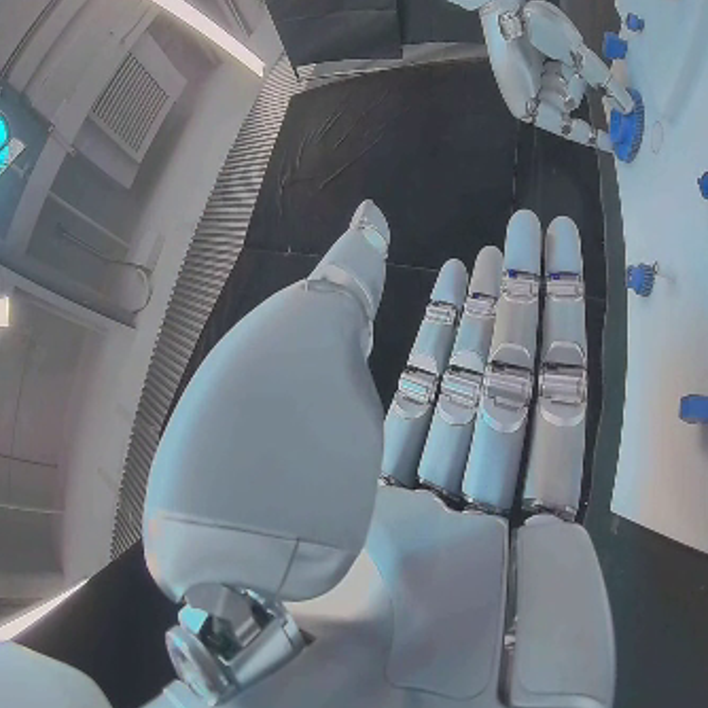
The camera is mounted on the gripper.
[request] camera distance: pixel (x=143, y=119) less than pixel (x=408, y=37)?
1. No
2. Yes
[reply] 1
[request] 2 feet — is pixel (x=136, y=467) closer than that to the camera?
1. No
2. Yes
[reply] 1
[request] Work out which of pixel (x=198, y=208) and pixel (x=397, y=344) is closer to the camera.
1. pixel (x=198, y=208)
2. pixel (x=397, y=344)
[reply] 2
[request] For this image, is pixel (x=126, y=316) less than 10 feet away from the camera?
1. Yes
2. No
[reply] 1
